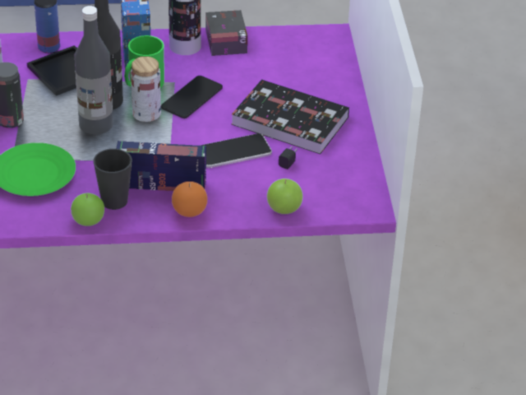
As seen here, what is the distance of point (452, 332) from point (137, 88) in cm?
103.7

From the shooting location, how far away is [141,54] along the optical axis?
3.441 meters

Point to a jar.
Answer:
(145,89)

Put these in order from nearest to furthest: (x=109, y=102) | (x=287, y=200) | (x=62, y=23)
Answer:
(x=287, y=200) → (x=109, y=102) → (x=62, y=23)

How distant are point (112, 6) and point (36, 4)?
1.335m

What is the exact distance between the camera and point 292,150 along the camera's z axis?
126.79 inches

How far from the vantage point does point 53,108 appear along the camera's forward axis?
3.362 metres

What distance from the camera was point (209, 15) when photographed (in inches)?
140.55

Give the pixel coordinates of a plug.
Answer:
[287, 158]

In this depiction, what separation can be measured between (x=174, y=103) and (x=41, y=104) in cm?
30.1

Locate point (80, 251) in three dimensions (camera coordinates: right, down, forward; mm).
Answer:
(-477, 140, 3893)

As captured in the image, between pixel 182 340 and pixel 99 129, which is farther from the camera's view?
pixel 182 340

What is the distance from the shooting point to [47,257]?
3.873 m

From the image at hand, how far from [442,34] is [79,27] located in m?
1.141

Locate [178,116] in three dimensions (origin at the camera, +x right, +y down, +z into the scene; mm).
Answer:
(-189, -182, 3347)

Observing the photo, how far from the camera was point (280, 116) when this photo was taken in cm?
331.6

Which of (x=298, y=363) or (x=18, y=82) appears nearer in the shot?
(x=18, y=82)

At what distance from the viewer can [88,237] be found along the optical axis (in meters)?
3.049

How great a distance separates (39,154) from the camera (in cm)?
322.4
